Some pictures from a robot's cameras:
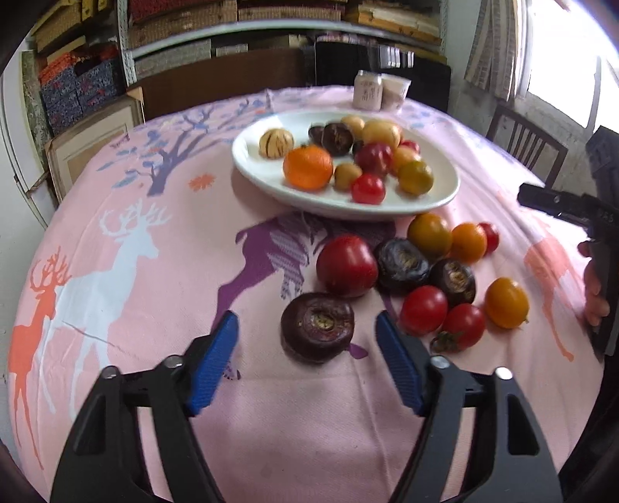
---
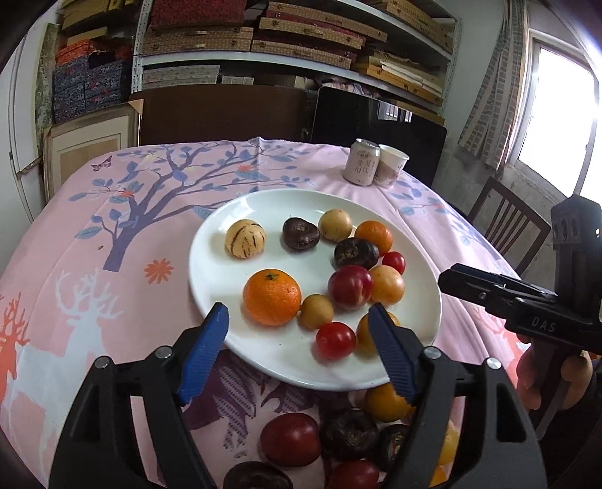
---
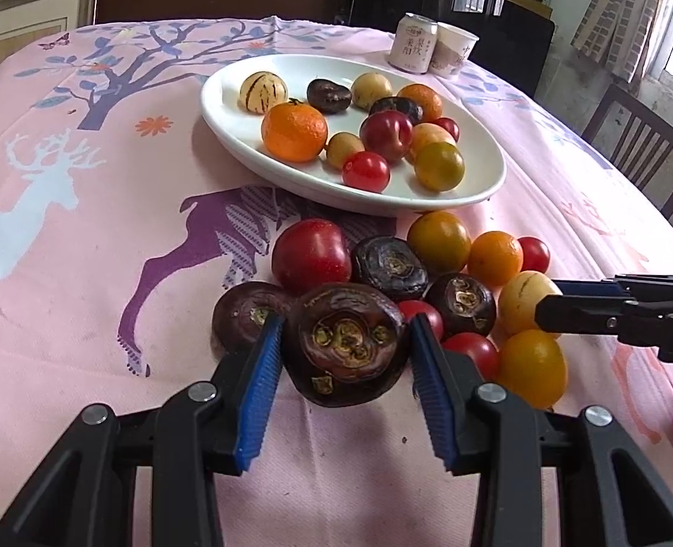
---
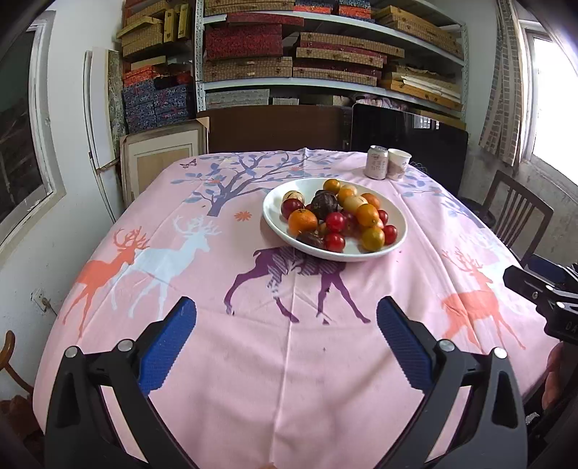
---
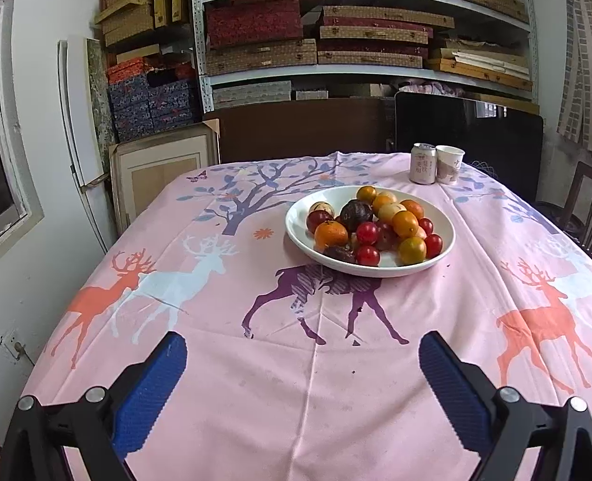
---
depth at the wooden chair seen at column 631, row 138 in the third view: 705 mm.
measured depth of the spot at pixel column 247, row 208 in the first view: 213 mm.
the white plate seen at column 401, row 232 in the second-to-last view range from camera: 335 mm.
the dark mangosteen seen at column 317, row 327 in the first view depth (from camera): 122 mm.
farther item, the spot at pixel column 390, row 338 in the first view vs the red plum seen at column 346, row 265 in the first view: The red plum seen at column 346, row 265 in the first view.
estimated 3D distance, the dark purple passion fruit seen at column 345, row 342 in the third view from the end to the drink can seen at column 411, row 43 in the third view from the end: 518 mm.
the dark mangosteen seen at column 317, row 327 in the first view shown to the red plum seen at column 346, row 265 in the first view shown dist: 38 mm.
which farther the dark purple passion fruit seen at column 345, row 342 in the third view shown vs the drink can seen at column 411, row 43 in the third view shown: The drink can.
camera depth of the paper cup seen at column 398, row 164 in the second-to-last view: 558 mm.
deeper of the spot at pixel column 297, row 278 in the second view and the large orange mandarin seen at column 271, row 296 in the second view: The spot at pixel column 297, row 278 in the second view.
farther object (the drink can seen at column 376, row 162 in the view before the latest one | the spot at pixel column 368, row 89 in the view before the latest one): The spot at pixel column 368, row 89 in the view before the latest one.
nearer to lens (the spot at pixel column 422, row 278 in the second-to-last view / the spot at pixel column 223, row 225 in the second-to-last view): The spot at pixel column 422, row 278 in the second-to-last view.
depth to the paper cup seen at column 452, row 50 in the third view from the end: 477 mm.
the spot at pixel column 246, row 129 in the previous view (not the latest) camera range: 1212 mm.
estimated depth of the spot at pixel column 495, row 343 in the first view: 123 mm.
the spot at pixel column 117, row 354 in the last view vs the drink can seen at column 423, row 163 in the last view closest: The spot at pixel column 117, row 354 in the last view.
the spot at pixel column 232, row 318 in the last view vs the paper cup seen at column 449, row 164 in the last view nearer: The spot at pixel column 232, row 318 in the last view.
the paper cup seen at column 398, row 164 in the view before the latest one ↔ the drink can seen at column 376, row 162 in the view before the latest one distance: 69 mm.
